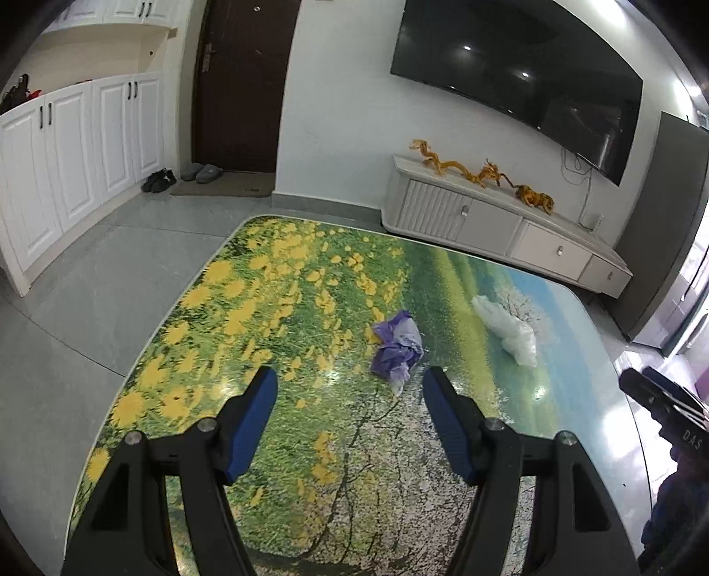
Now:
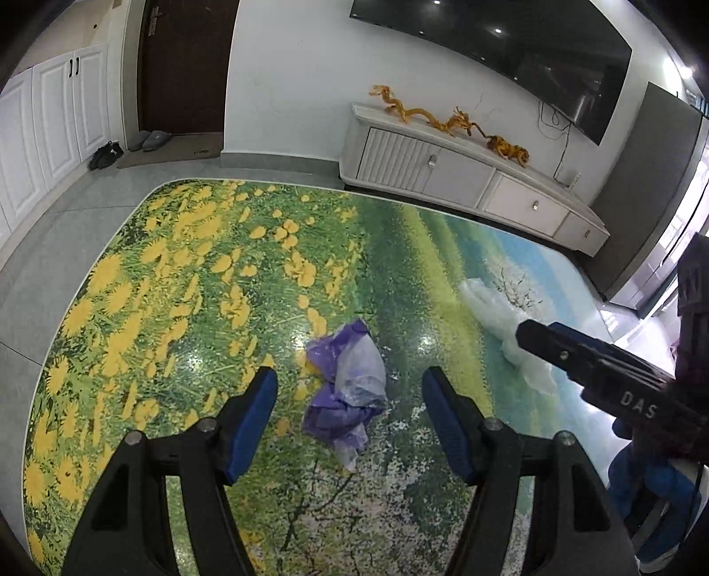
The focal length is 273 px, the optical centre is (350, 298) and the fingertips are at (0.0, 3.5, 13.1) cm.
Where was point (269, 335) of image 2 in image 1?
[348, 319]
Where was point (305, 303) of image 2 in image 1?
[370, 304]
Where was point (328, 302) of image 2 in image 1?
[385, 305]
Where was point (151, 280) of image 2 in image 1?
[261, 280]
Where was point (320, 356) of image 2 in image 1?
[382, 331]
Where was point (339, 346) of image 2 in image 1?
[393, 325]
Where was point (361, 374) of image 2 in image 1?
[409, 334]
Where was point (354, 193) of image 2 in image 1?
[399, 238]
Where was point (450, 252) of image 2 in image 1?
[468, 281]
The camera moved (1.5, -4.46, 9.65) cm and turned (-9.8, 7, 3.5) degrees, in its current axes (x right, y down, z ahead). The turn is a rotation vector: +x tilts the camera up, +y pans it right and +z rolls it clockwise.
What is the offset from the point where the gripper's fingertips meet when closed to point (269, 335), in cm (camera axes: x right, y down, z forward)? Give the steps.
Same point in image 1: (348, 319)
Lens distortion: small
Without the rotation = (348, 319) rotated by (9.8, -7, -3.5) degrees = (314, 273)
Parallax in y = 273 - 335 = -62 px
Pixels from centre = 273 - 298 = -25 px
Depth = (focal length * move down - pixels from centre * move ahead) / parallax = (273 * (-4.46) - (-25) * 9.65) / (-62) = (-1217.58 - (-241.25)) / (-62) = -976.33 / (-62) = 15.7 cm
Right of the camera: about -4.9 cm
Down from the camera: about 2.2 cm
From the fingertips = (right, down, depth) - fingertips = (-4.9, 2.2, 15.7) - (0.0, 3.5, 13.1) = (-4.9, -1.3, 2.6) cm
Between the fingers? no
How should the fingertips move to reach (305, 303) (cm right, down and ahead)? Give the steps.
Same point in image 1: (370, 304)
Lens distortion: small
Without the rotation = (370, 304) rotated by (9.8, -7, -3.5) degrees = (335, 257)
Parallax in y = 257 - 303 = -46 px
Pixels from centre = 257 - 298 = -41 px
Depth = (focal length * move down - pixels from centre * move ahead) / parallax = (273 * (-4.46) - (-41) * 9.65) / (-46) = (-1217.58 - (-395.65)) / (-46) = -821.93 / (-46) = 17.9 cm
Right of the camera = (x - centre x) * depth / focal length = (305 - 350) * 17.9 / 273 = -3.0 cm
Down from the camera = (y - centre y) * depth / focal length = (303 - 298) * 17.9 / 273 = 0.3 cm
From the fingertips = (right, down, depth) - fingertips = (-3.0, 0.3, 17.9) - (0.0, 3.5, 13.1) = (-3.0, -3.2, 4.8) cm
Between the fingers? no
